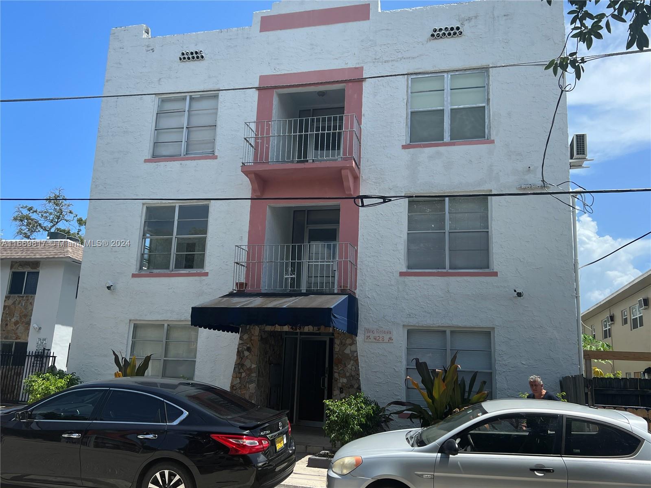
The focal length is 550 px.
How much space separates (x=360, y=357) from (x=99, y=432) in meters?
6.35

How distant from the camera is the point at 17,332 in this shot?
1905 centimetres

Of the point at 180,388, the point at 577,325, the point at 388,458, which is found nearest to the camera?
the point at 388,458

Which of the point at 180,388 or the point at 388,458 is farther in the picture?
the point at 180,388

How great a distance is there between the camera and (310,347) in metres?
13.7

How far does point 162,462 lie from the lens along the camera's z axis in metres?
6.34

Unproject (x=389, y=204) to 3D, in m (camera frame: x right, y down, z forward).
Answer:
(1.47, -0.90, 12.57)

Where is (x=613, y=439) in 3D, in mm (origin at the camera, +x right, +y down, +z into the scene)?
(3002, 2036, 5703)

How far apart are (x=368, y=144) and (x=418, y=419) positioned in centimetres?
626

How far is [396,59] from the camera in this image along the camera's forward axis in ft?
43.4

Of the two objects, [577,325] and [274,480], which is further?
[577,325]

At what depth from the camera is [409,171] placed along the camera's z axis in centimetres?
1257

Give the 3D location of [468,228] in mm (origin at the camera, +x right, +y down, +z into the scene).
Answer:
(3173, -348, 12148)

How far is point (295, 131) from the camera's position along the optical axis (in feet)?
48.8

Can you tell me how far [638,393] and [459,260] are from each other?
4.19m

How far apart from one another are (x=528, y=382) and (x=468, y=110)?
615cm

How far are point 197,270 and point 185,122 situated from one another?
4016mm

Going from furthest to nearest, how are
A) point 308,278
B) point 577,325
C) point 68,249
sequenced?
point 68,249
point 308,278
point 577,325

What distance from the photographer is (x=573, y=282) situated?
1123 centimetres

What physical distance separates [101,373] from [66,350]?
6.82m

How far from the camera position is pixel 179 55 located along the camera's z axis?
48.6 feet

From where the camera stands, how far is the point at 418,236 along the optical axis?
12375mm
